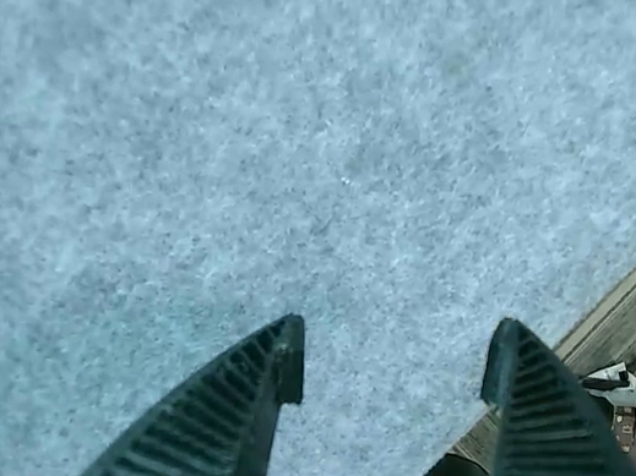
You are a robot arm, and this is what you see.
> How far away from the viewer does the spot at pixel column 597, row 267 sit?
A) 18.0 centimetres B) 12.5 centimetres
A) 18.0 centimetres
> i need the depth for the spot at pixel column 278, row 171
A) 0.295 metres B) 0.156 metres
B) 0.156 metres
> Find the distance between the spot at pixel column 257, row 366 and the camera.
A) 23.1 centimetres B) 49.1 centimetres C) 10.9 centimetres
C) 10.9 centimetres
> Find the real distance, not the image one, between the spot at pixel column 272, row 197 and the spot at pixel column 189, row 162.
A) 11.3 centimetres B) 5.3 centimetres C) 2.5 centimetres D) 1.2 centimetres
C) 2.5 centimetres
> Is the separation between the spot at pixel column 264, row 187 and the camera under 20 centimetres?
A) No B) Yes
B) Yes
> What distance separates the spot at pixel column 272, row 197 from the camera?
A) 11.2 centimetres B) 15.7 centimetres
B) 15.7 centimetres
